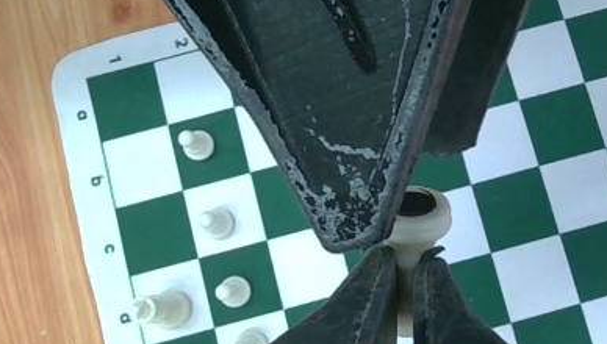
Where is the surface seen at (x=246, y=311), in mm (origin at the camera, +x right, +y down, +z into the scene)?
(-27, 72, 357)

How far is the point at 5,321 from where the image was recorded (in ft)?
1.260

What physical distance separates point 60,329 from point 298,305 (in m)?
0.125

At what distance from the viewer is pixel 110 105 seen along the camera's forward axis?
0.391 meters

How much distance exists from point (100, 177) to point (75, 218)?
0.025m

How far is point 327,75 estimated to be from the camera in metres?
0.110

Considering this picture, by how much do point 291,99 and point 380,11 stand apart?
2.2 cm

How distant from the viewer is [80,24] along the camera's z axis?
403 mm

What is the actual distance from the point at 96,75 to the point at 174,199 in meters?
0.083

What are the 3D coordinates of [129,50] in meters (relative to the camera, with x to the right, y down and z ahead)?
(-0.092, -0.066, 0.394)

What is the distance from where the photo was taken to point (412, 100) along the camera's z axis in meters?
0.106

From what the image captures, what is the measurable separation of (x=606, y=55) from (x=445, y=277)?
0.881 ft

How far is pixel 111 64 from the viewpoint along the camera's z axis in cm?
39.4

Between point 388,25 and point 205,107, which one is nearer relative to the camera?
point 388,25

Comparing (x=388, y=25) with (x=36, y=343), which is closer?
(x=388, y=25)

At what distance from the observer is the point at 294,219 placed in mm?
360

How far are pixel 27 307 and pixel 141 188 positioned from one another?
0.085m

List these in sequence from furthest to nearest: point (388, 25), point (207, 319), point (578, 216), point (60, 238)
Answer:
1. point (60, 238)
2. point (207, 319)
3. point (578, 216)
4. point (388, 25)

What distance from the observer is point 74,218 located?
385 millimetres

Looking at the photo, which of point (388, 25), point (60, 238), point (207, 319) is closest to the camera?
point (388, 25)

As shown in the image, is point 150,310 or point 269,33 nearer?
point 269,33

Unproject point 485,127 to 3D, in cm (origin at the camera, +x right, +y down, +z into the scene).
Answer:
(9.7, -2.4, 34.7)

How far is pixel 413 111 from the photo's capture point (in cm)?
10.6
